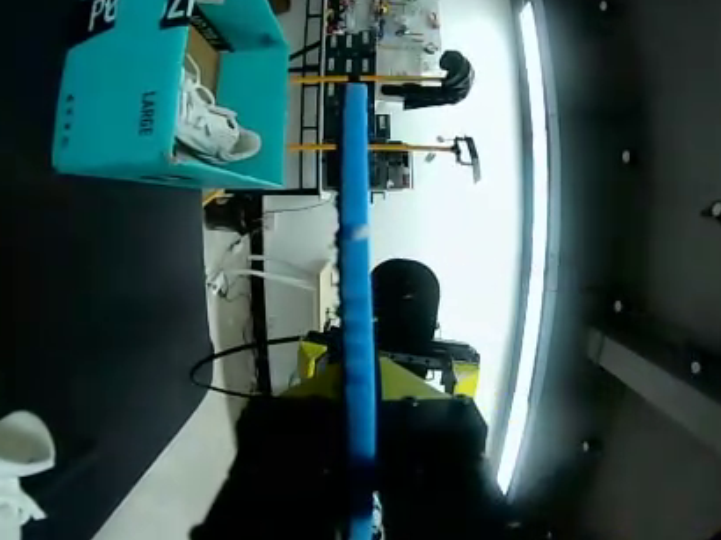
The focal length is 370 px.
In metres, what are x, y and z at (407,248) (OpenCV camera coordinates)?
(0.402, -0.180, 3.176)

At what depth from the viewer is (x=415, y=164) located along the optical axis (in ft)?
10.030

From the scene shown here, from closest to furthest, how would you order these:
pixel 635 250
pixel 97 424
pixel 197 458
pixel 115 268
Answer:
pixel 97 424
pixel 115 268
pixel 197 458
pixel 635 250

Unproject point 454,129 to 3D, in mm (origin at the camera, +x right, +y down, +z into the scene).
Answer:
(831, -1220, 3010)

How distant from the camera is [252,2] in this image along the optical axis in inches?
17.12

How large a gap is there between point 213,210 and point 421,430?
246.2 centimetres

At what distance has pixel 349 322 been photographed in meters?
0.082

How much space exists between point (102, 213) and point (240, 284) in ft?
8.969

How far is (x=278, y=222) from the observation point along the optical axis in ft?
10.479

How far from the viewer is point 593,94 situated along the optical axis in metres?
2.750

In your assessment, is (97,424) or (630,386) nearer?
(97,424)

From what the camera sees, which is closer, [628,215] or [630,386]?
[630,386]

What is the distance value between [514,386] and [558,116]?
2541mm

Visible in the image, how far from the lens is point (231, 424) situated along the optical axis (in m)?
2.643

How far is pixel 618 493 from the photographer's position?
2.435 m

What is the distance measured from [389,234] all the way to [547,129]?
168.0 cm

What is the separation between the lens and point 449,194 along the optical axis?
3.101 metres

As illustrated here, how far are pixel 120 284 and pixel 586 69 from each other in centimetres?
393.9

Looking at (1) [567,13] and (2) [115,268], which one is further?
(1) [567,13]

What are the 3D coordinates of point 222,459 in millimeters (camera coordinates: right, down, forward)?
(-1025, 1458, 2399)

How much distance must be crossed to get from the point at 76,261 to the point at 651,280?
344.7 cm

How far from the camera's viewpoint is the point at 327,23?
2.460 m

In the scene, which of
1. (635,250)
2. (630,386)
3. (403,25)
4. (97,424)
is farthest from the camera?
(403,25)
